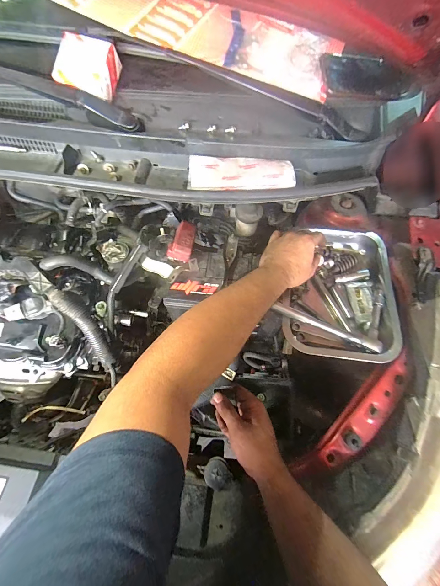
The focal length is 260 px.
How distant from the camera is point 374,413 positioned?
1.389ft

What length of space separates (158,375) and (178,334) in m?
0.052

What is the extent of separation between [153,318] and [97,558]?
2.104 ft

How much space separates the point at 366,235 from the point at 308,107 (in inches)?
10.25

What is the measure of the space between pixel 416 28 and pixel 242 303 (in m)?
0.448

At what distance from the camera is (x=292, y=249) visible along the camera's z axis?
405mm

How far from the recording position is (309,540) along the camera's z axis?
311 millimetres

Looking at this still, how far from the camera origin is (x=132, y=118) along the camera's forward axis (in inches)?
19.35

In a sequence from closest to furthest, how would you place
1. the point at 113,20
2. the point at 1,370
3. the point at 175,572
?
the point at 175,572, the point at 113,20, the point at 1,370

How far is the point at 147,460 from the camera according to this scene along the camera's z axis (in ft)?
0.603

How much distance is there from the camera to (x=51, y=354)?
1.676 ft

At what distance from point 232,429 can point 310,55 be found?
662 mm

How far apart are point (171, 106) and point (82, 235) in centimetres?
39.5

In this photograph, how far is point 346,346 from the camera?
43.4 cm

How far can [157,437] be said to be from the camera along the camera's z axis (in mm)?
201

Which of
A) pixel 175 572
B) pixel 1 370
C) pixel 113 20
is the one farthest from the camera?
pixel 1 370

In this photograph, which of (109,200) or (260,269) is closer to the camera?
(260,269)

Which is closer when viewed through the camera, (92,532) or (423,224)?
(92,532)

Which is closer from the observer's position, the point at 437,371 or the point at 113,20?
the point at 437,371

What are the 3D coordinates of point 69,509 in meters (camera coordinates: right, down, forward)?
(-0.086, 0.124, 0.152)

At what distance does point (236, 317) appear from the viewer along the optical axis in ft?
1.045

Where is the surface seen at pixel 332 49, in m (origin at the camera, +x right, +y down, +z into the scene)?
(0.212, -0.461, 0.499)

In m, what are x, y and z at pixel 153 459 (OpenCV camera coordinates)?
(-0.047, 0.118, 0.187)
